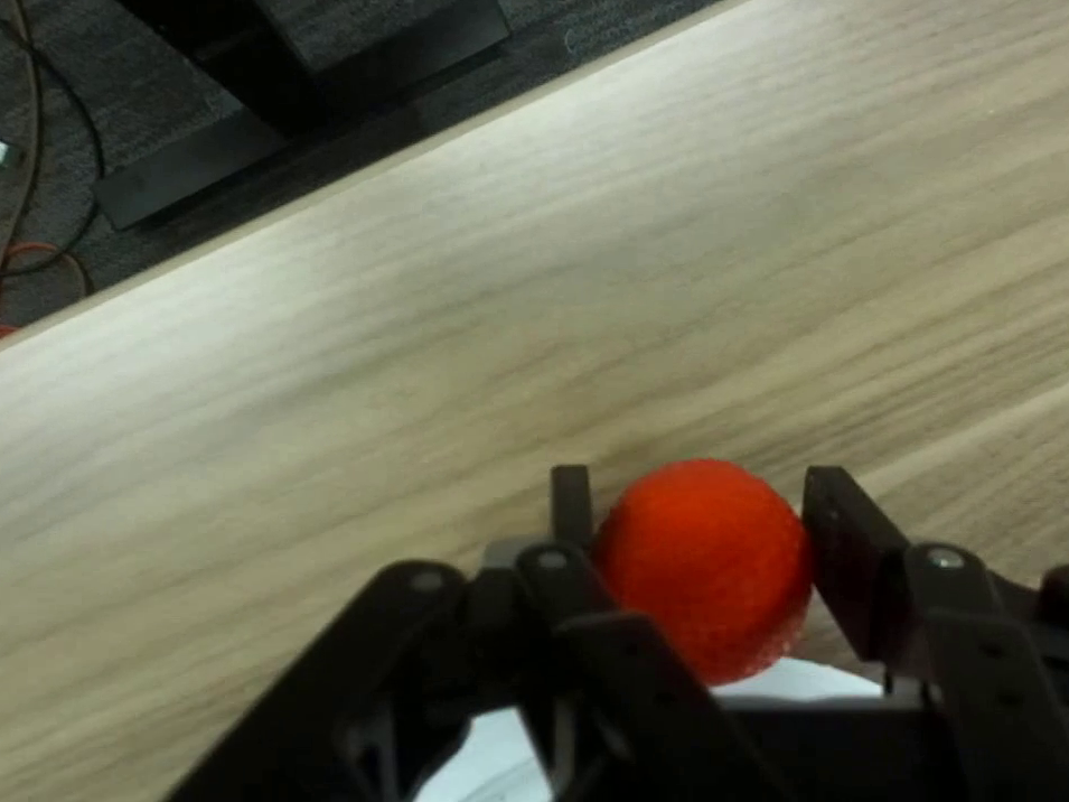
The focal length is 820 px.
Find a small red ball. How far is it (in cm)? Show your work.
Location: (704, 568)
Opposite edges: (632, 485), (795, 640)
Size in the image = √((795 − 632)² + (640 − 485)²) = 225 px
Actual size ≈ 4.4 cm
Depth = focal length × actual size ÷ size in the image = 820 × 4.4 ÷ 225 = 16.0 cm
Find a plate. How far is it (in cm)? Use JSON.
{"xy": [491, 764], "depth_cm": 20.0}
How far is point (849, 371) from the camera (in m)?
0.213
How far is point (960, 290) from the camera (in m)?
0.212
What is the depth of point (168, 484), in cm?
19.9
